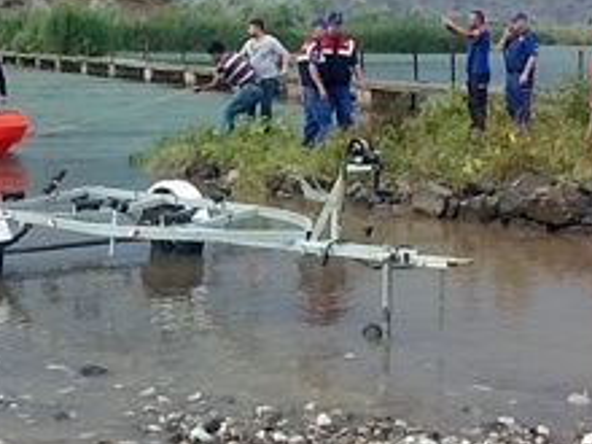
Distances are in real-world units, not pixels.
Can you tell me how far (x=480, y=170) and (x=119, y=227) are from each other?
5753 millimetres

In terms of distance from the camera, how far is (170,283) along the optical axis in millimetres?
11552

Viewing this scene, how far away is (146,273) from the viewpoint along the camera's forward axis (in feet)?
39.4

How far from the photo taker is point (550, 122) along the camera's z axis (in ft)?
56.6

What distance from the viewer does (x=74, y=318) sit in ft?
33.4

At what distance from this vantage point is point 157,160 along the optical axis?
19266 mm

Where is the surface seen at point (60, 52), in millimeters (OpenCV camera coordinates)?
(-8168, -5905, 54246)

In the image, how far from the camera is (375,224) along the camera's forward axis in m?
15.2

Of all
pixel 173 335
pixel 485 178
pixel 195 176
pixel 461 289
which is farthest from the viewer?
pixel 195 176

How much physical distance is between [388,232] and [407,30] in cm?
5036

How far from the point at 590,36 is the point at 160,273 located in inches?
2817

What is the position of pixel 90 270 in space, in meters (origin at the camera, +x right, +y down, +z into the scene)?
(-1.59, 0.38, 12.14)

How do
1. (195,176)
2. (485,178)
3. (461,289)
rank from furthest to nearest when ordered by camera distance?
(195,176) → (485,178) → (461,289)

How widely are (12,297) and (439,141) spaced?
7.39 meters

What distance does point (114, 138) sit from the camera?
83.6 ft

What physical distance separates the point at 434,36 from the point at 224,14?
8727 mm

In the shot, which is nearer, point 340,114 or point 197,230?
point 197,230

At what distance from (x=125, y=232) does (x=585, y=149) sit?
247 inches

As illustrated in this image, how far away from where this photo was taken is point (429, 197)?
15805 millimetres

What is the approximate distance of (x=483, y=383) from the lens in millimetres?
8595

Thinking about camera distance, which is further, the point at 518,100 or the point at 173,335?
the point at 518,100

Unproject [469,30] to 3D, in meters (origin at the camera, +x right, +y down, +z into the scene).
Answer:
(1.96, -2.18, 18.22)
